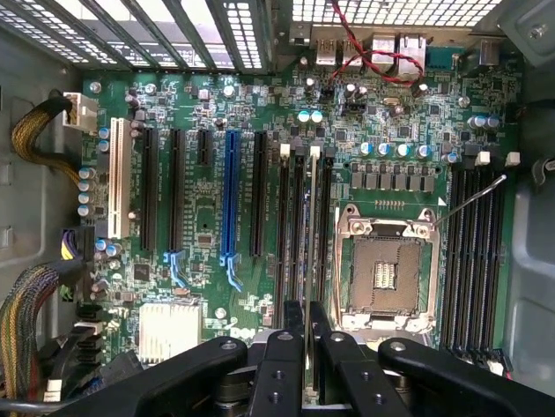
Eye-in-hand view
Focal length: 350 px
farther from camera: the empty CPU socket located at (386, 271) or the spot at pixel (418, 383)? empty CPU socket located at (386, 271)
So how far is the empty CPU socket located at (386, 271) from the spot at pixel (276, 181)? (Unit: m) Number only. 0.105
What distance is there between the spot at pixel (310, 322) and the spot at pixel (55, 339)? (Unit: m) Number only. 0.230
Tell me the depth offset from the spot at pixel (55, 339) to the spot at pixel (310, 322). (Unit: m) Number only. -0.128
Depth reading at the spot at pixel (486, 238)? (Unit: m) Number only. 0.251
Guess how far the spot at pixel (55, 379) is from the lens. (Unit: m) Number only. 0.217
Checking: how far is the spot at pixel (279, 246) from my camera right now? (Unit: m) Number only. 0.256
